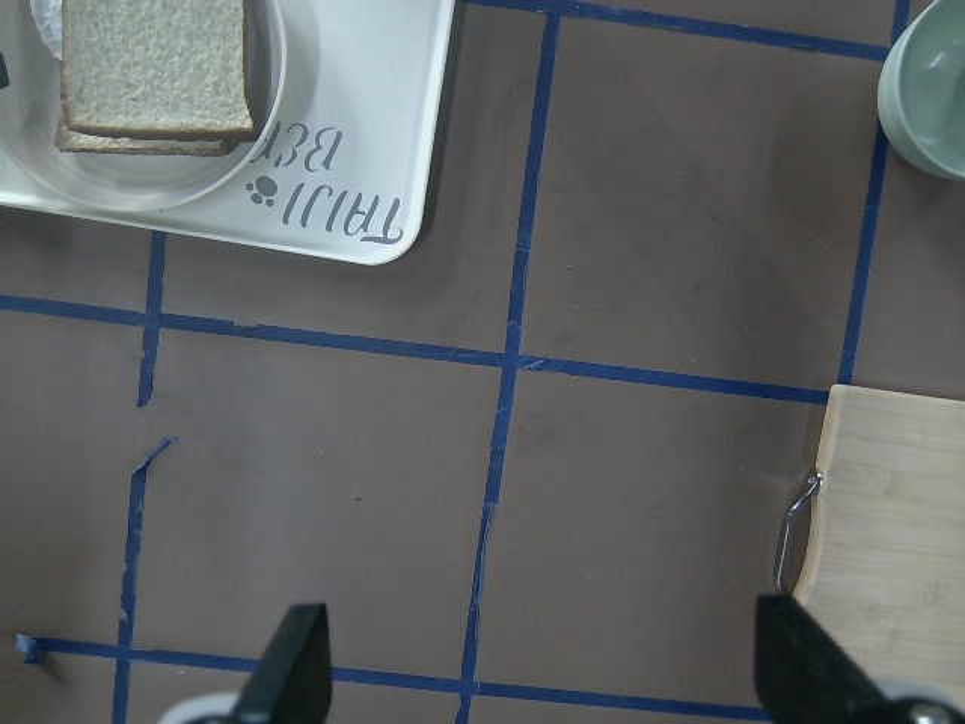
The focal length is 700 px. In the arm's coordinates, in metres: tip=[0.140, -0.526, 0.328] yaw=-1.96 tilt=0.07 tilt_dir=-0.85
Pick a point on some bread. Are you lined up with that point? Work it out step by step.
Bread: pixel (153, 67)
Spot straight below the gripper: (491, 430)
Offset right in the picture ~ -0.201 m
Offset up in the picture ~ 0.231 m
Picture right, in the arm's axes = (cos(yaw), sin(yaw)) = (cos(-1.96), sin(-1.96)) = (-0.379, -0.925)
Picture up, in the arm's axes = (-sin(yaw), cos(yaw)) = (0.925, -0.379)
Move = offset right * picture right + offset up * picture up = -0.201 * (-0.379, -0.925) + 0.231 * (0.925, -0.379) = (0.290, 0.098) m
Target = tip + move = (0.140, -0.526) + (0.290, 0.098) = (0.430, -0.428) m
Distance to move = sqrt(0.290**2 + 0.098**2) = 0.306 m
Lined up (within 0.02 m)? 0.306 >= 0.02, so no
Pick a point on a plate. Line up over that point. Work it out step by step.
Plate: pixel (109, 181)
Spot straight below the gripper: (491, 430)
Offset right in the picture ~ -0.252 m
Offset up in the picture ~ 0.173 m
Picture right, in the arm's axes = (cos(yaw), sin(yaw)) = (cos(-1.96), sin(-1.96)) = (-0.379, -0.925)
Picture up, in the arm's axes = (-sin(yaw), cos(yaw)) = (0.925, -0.379)
Move = offset right * picture right + offset up * picture up = -0.252 * (-0.379, -0.925) + 0.173 * (0.925, -0.379) = (0.256, 0.168) m
Target = tip + move = (0.140, -0.526) + (0.256, 0.168) = (0.396, -0.358) m
Distance to move = sqrt(0.256**2 + 0.168**2) = 0.306 m
Lined up to begin with (within 0.02 m)? 0.306 >= 0.02, so no
